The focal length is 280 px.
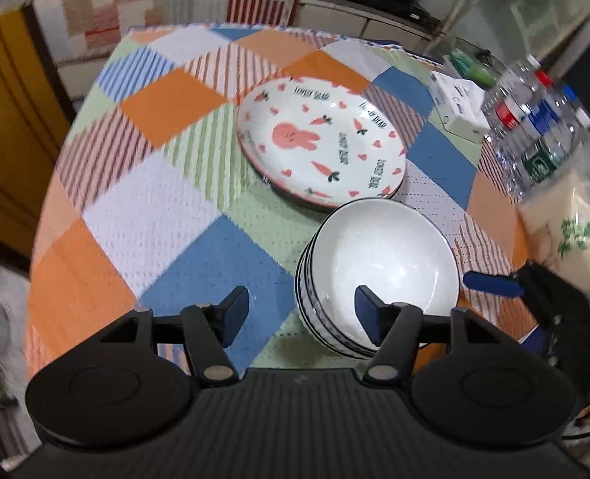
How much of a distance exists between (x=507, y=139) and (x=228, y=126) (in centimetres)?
51.6

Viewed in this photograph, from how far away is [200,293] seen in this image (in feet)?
0.817

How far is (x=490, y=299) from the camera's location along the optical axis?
1.033ft

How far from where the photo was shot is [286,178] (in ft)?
0.911

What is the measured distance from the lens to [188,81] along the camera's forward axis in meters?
0.350

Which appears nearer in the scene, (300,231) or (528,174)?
(300,231)

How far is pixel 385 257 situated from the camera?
18.8 centimetres

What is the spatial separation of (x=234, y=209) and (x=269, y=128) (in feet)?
0.339

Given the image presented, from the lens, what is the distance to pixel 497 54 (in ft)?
2.671

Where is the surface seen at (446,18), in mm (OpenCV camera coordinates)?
(683, -989, 824)

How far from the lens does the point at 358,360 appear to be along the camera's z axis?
252 millimetres

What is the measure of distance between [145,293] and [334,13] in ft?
4.429

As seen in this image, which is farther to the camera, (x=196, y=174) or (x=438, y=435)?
(x=196, y=174)

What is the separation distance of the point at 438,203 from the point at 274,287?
0.842 feet

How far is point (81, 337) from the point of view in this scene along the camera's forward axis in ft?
0.659

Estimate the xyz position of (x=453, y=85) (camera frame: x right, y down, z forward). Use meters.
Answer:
(0.309, -0.296, 0.421)

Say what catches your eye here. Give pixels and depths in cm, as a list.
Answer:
- tissue box (459,103): 39.7 cm
- patchwork-clothed desk (175,235): 26.4 cm

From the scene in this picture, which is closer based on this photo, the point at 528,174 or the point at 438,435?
the point at 438,435
